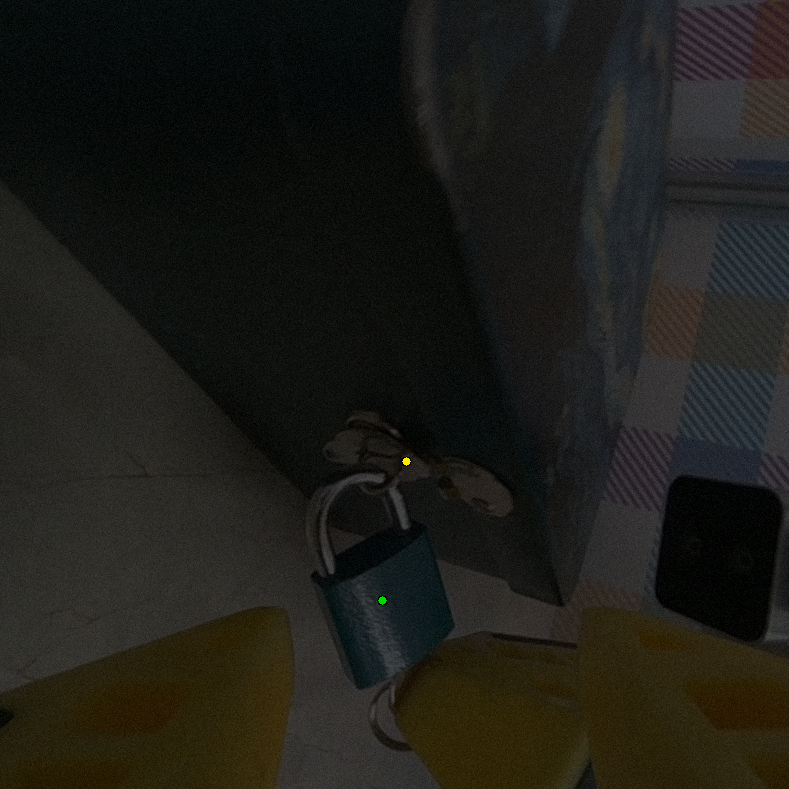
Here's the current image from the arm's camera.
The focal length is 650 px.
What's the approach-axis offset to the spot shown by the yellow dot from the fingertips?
34 millimetres
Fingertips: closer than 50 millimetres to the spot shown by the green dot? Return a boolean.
true
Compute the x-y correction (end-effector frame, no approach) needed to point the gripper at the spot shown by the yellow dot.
left: 5 millimetres; up: 9 millimetres
